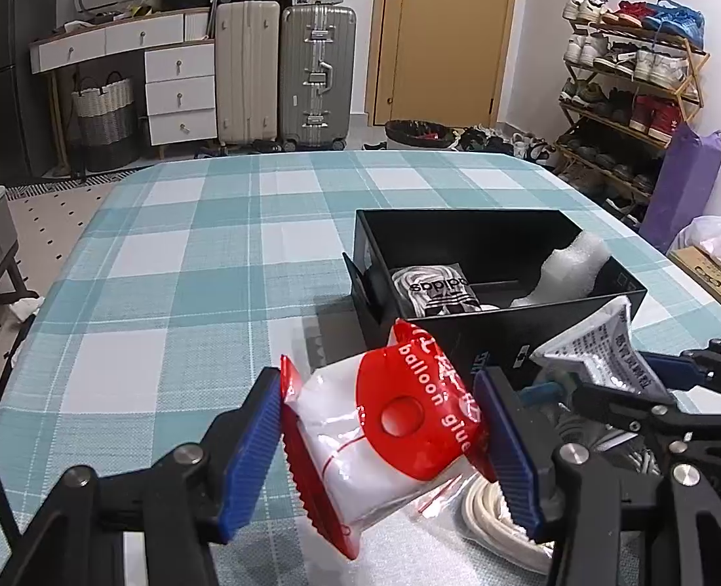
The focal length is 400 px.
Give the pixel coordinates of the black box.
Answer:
[451, 350]

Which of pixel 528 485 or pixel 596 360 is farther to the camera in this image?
pixel 596 360

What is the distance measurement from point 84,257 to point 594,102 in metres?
1.87

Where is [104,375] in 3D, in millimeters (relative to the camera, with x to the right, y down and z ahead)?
(-173, 57, 229)

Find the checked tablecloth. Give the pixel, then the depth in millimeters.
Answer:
(229,255), 354 millimeters

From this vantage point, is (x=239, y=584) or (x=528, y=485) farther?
(x=239, y=584)

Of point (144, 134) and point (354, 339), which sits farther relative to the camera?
point (144, 134)

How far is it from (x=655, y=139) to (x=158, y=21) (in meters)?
2.14

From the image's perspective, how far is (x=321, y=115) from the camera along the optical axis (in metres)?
1.79

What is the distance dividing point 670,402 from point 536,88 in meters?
2.55

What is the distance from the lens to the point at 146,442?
0.644 ft

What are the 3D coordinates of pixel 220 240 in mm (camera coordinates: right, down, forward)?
(-136, -49, 373)

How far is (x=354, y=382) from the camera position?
11.4 centimetres

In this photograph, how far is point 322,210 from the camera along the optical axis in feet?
1.43

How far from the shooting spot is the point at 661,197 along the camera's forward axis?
1142mm

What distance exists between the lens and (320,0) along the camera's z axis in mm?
1532

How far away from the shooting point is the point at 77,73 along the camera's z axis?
153.5cm

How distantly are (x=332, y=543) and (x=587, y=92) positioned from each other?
76.22 inches

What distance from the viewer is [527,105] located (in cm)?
221.8
